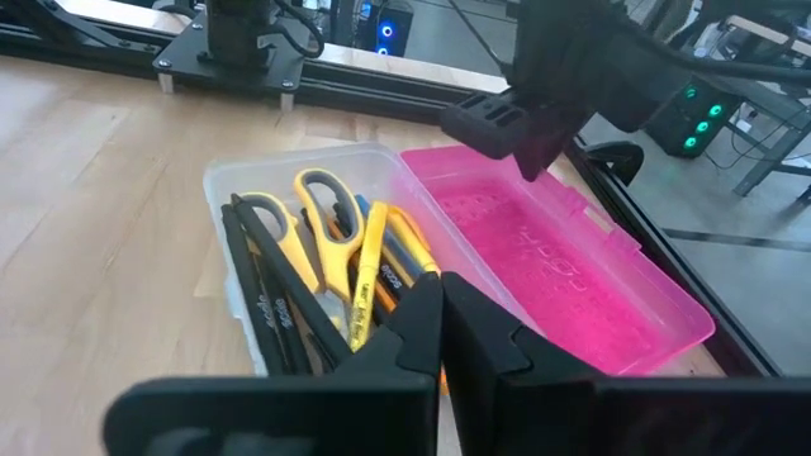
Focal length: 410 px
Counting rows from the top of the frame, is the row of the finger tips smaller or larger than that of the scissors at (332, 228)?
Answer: Larger
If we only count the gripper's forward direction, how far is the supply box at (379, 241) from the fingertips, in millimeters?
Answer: 139 millimeters
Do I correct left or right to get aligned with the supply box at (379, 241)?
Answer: Left
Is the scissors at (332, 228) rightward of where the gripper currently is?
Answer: No
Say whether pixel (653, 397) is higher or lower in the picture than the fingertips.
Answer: Lower
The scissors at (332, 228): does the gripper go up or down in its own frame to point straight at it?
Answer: Down
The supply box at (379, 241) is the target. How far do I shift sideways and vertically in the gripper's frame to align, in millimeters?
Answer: Left: 26 millimeters and down: 43 millimeters
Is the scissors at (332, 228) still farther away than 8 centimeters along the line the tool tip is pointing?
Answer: Yes
